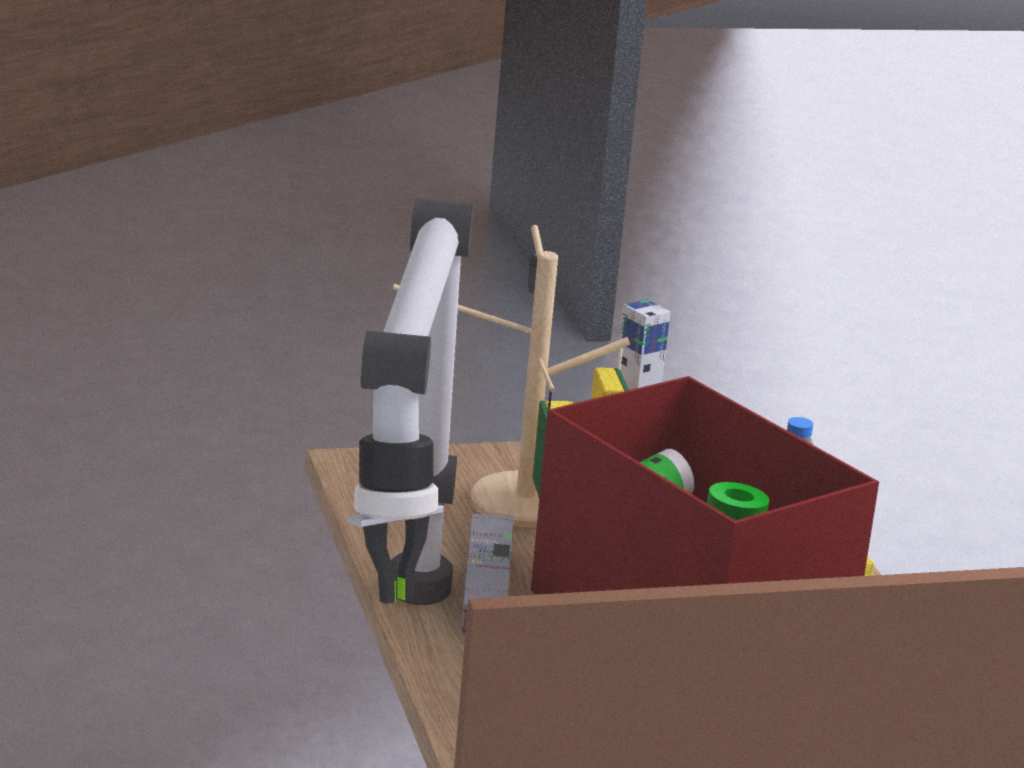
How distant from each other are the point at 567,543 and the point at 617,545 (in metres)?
0.087

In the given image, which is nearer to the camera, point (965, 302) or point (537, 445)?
point (537, 445)

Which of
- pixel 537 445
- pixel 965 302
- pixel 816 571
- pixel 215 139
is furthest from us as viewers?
pixel 215 139

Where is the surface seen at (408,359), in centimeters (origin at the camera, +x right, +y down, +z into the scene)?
(-9.2, -2.2, 211.6)

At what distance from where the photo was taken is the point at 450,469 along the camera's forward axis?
8.269 ft

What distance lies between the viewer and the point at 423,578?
255.7 cm

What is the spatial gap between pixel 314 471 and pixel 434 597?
0.350 m

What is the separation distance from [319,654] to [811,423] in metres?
1.219

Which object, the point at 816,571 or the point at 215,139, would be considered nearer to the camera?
the point at 816,571

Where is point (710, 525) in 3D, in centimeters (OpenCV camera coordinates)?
(19.7, 14.0, 235.2)

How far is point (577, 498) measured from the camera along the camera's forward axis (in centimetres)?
252.1

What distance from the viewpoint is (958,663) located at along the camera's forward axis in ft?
7.412

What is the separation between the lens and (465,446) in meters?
2.951

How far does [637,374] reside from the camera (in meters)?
2.905

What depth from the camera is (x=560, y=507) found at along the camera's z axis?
2.548m

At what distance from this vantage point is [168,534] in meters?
4.038

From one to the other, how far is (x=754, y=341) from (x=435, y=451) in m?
2.632
